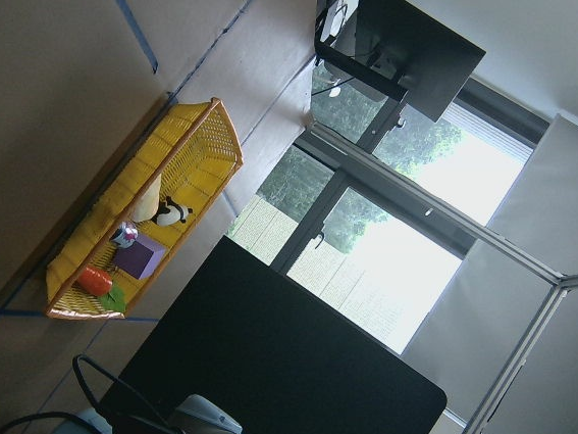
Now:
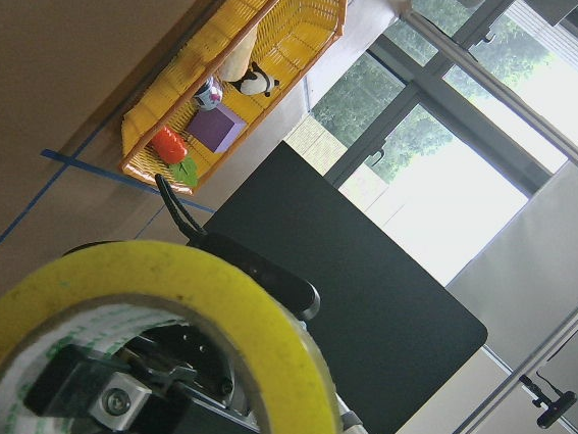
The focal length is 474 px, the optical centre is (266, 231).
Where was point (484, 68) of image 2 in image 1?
[384, 164]
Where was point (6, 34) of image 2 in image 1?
out of view
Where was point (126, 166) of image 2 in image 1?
[51, 311]
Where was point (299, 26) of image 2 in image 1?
[204, 161]
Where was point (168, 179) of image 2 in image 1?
[97, 309]
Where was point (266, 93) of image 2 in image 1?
[182, 220]
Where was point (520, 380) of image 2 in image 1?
out of view
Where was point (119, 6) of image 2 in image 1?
[31, 190]
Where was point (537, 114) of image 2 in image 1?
[436, 197]
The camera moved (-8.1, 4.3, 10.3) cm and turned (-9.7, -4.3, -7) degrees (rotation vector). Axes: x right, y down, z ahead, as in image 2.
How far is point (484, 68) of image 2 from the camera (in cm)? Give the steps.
Same point in image 1: (384, 164)
Lens distortion: small
Corrected for the turn = (384, 164) rotated by (9.7, 4.3, 7) degrees = (441, 95)
Disparity in x = 441 - 484 = -43 px
Pixels from centre = 441 - 266 = 175 px
Depth = (focal length * move right - pixels from centre * move ahead) / disparity = (474 * (-8.1) - 175 * 10.3) / (-43) = (-3839.4 - 1802.5) / (-43) = -5641.9 / (-43) = 131.2 cm
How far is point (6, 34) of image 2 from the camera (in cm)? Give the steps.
Same point in image 1: out of view, so can't triangulate
Depth: about 38.2 cm
